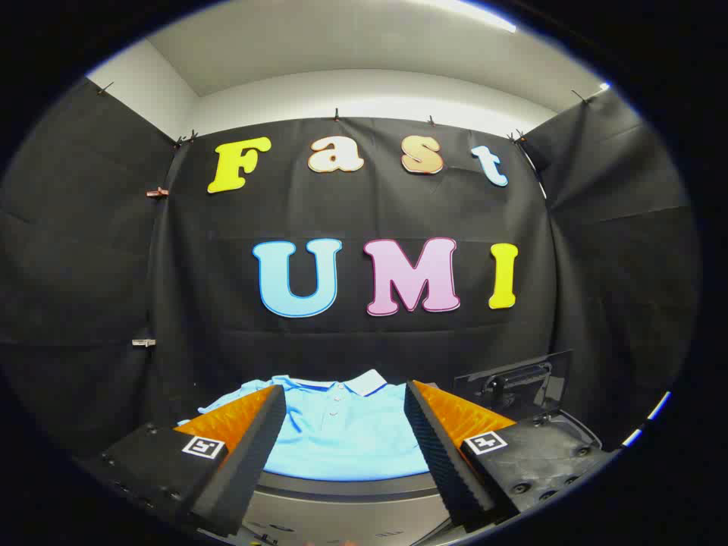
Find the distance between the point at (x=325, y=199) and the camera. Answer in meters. 0.895 m.
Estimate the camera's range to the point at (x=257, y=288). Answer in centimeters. 82.6 cm.
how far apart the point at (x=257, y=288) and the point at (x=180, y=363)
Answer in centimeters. 52.6 cm.
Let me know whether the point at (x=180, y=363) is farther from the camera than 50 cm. Yes.
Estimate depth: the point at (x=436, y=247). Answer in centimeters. 90.0 cm.
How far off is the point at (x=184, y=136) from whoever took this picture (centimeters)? 88.4 cm.
